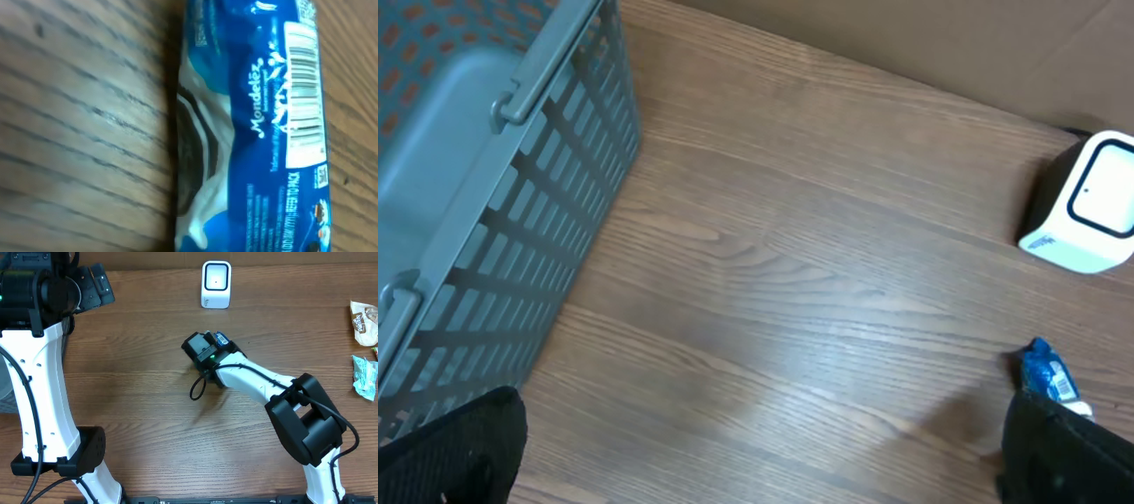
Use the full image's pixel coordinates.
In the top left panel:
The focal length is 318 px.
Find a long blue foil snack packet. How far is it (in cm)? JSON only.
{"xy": [250, 193], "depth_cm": 8.4}
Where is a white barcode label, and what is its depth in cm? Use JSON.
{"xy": [304, 90], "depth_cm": 8.7}
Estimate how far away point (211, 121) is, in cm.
8.6
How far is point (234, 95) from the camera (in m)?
0.08
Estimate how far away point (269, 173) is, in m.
0.08
